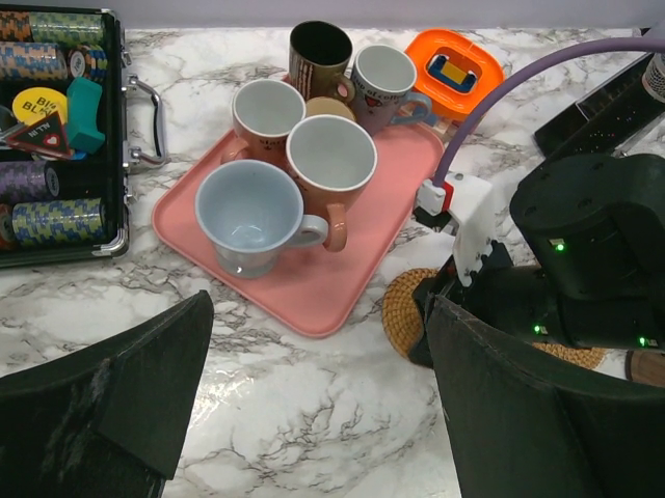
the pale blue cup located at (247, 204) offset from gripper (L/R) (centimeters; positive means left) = +7.4
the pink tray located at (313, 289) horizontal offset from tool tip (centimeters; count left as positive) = +1.6
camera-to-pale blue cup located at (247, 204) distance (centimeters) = 37.6
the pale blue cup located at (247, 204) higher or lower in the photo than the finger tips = higher
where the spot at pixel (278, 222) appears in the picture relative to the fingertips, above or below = above
